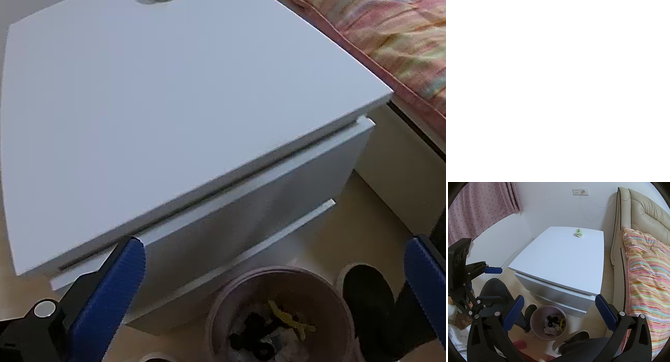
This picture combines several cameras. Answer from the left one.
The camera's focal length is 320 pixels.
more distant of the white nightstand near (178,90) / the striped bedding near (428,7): the striped bedding
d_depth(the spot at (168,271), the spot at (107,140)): 2.7in
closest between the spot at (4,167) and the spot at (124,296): the spot at (124,296)
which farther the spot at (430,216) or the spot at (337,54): the spot at (430,216)
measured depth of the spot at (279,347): 20.9in
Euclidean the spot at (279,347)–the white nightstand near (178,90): 19.1in
